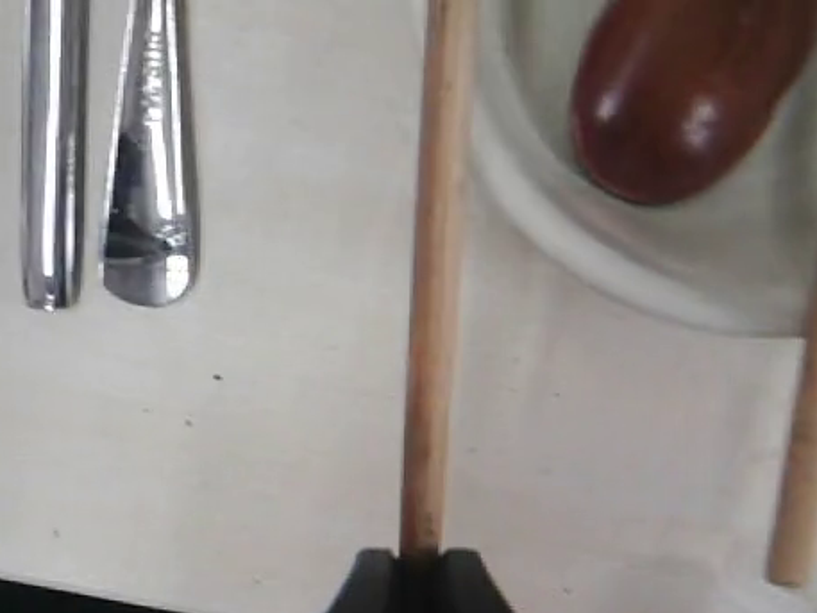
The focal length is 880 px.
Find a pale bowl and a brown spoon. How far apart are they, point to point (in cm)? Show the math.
Pale bowl: at (576, 242), depth ≈ 14.3 cm
Brown spoon: at (690, 81), depth ≈ 16.4 cm
Gap across the image ≈ 4.2 cm
Depth gap = 16.4 - 14.3 = 2.1 cm
Straight-line distance = sqrt(gap across the image^2 + depth gap^2) = sqrt(4.2^2 + 2.1^2) = 4.7 cm
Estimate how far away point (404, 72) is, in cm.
18.7
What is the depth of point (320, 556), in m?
0.21
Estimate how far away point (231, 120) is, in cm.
18.9
